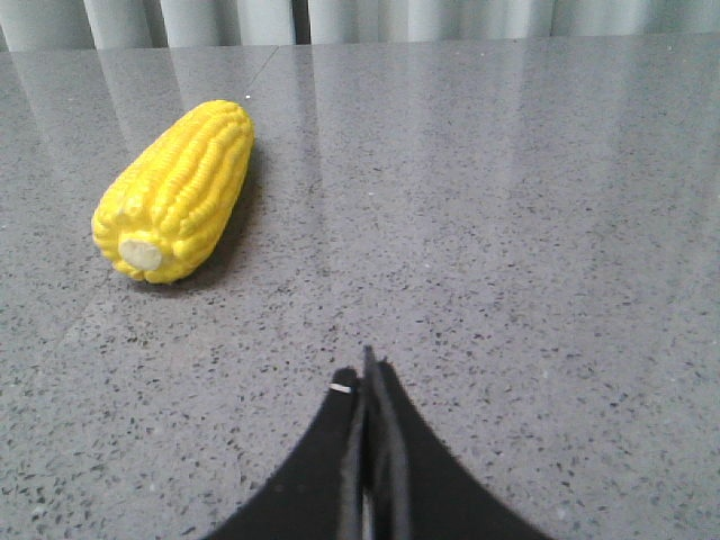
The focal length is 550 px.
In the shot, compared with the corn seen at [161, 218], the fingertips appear lower.
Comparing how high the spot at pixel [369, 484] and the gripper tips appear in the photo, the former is lower.
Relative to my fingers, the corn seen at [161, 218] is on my left.
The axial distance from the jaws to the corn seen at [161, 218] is 11.9 cm.
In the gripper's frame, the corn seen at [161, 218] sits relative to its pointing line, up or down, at 0.6 cm up.
